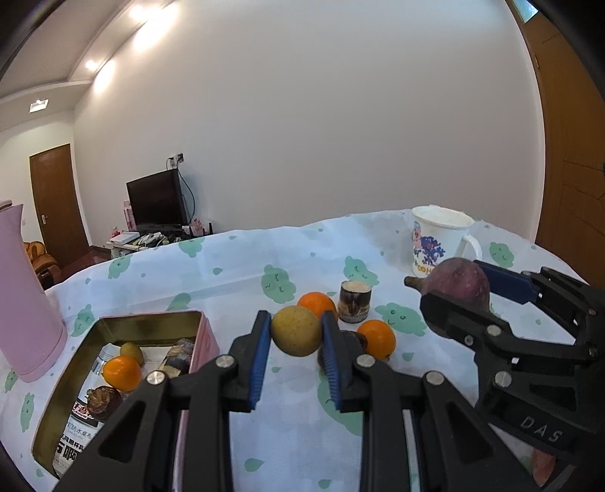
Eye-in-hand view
Is the yellow-green round fruit seen at x=296, y=329 in excess of 0.2 m from the lens?
Answer:
no
Is pixel x=138, y=255 in excess of 0.6 m from the lens?
Answer:
no
Is the purple root vegetable seen at x=458, y=282 in excess of 0.2 m from the lens?
Answer:
no
Is the white printed mug seen at x=439, y=242 in excess of 0.16 m from the lens?
Answer:
yes
Is the bench seen at x=235, y=265 in excess of 0.7 m from the lens?
Answer:
no
Is the open pink tin seen at x=206, y=333 in excess of 0.3 m from the lens?
Answer:
no
Tell me which of pixel x=384, y=359 and the short dark cylinder seen at x=354, y=301 sits nearer to the lens. Tell me briefly.
Answer:
Going with pixel x=384, y=359.
What's the camera depth reading for pixel x=383, y=159? Tell me briefly.
Answer:
1.079 m, roughly.
